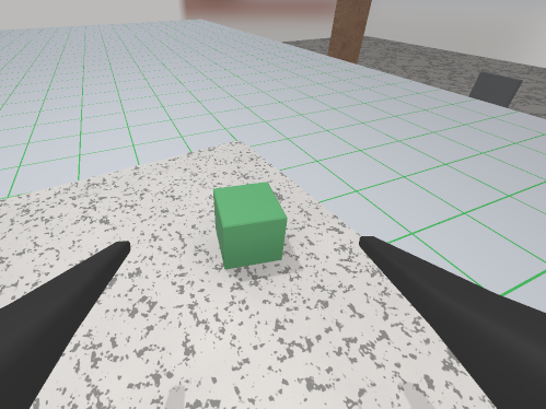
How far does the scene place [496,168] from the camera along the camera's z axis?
325 mm

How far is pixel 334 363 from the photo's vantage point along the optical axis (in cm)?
15.4

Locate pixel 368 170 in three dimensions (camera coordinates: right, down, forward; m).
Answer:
(0.095, -0.036, 0.306)

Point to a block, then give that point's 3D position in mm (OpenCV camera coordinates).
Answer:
(248, 224), at (-16, 12, 170)

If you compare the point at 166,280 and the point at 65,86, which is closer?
the point at 166,280

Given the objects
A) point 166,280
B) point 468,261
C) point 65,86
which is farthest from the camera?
point 65,86

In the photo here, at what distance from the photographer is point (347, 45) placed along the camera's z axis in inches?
80.88

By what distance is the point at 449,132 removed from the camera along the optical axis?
1.286 ft

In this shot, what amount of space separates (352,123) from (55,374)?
399 mm

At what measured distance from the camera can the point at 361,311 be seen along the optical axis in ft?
0.587

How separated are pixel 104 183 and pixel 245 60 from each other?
560mm

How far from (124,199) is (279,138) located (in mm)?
198

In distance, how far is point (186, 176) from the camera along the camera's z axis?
27.2 cm

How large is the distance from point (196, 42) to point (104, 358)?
3.249ft

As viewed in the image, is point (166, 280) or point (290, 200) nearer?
point (166, 280)

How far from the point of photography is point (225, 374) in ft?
0.467

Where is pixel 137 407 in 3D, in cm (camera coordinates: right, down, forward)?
(-6.3, 9.3, 12.6)

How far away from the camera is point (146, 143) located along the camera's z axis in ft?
1.052
